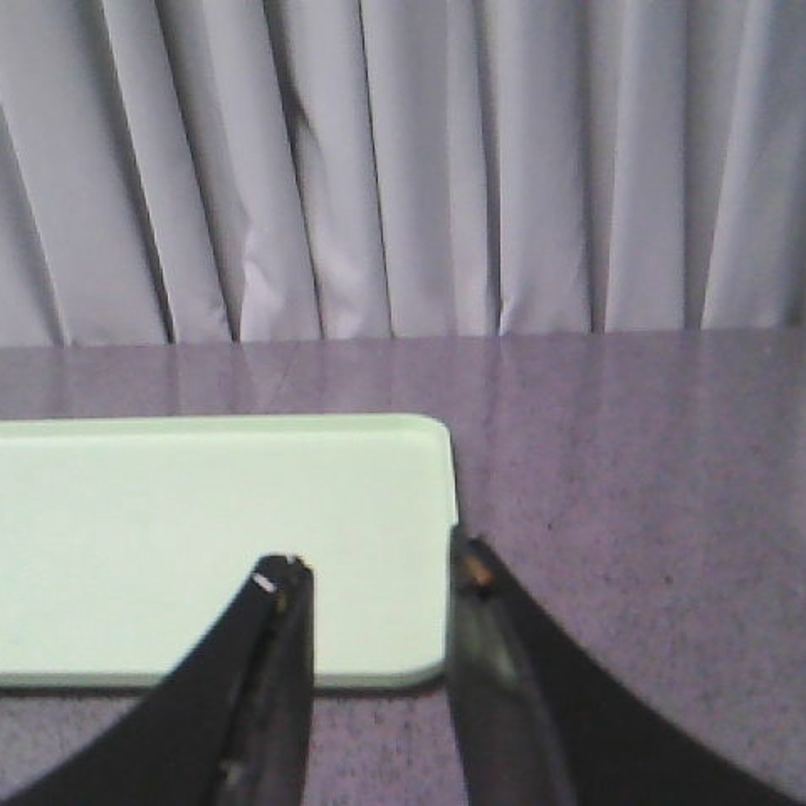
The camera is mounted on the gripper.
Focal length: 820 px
[request] What forward advance puts the fingertips level with the rectangular light green tray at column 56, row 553? (Unit: cm) A rough figure will do.
[reply] 28
[request] Is the rectangular light green tray on the left or right of the gripper as seen in the photo?
[reply] left
